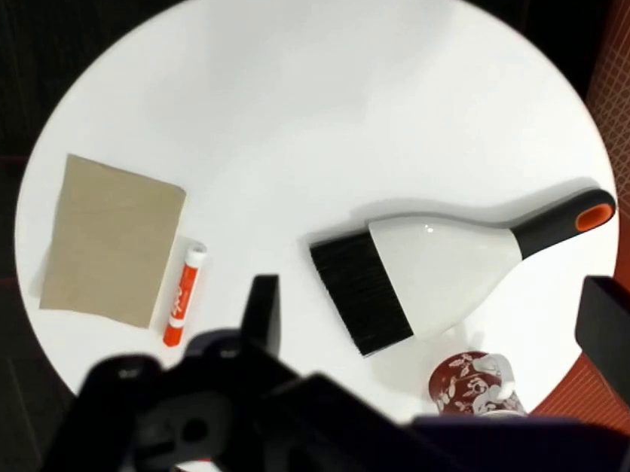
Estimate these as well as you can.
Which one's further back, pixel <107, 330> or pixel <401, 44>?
pixel <107, 330>
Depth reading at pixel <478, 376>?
58.1 cm
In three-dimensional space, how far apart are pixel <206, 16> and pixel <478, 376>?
43.8 cm
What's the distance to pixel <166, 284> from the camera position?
55.6 cm
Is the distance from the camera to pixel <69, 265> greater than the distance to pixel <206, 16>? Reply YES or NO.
YES
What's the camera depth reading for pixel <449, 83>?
47.8 cm
